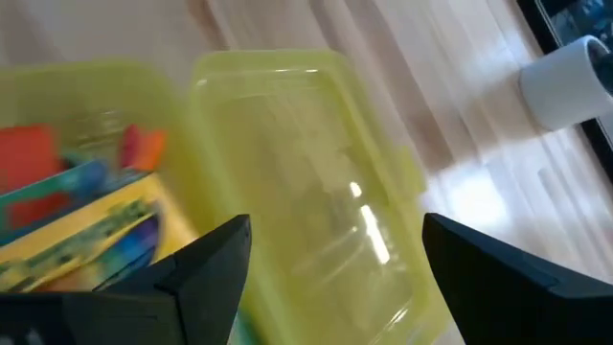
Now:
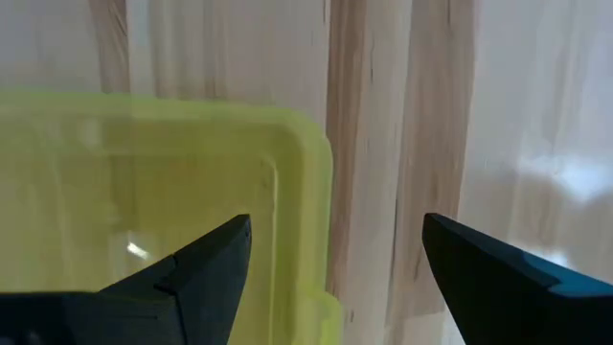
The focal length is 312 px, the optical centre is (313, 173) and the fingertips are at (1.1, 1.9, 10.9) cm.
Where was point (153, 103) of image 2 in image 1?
[243, 55]
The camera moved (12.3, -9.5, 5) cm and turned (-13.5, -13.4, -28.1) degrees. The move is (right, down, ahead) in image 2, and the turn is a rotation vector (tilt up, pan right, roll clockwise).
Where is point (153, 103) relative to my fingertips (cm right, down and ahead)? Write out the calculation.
In image 1: (243, 55)
Lens distortion: small
With the camera's turn undone = (243, 55) rotated by (13.5, 13.4, 28.1) degrees = (401, -40)
Parallax in x = 401 − 153 = 248 px
Pixels from centre = 401 − 313 = 88 px
Depth = (focal length × move right − pixels from centre × move ahead) ÷ parallax = (312 × 12.3 − 88 × 5) ÷ 248 = (3837.6 − 440) ÷ 248 = 3397.6 ÷ 248 = 13.7 cm
Right of the camera = (x − centre x) × depth ÷ focal length = (153 − 313) × 13.7 ÷ 312 = -7.0 cm
Down from the camera = (y − centre y) × depth ÷ focal length = (103 − 173) × 13.7 ÷ 312 = -3.1 cm
From the fingertips = (right, down, depth) − fingertips = (-7.0, -3.1, 13.7) − (1.1, 1.9, 10.9) = (-8.1, -5.0, 2.8) cm
Would closing now pinch that exact spot? no
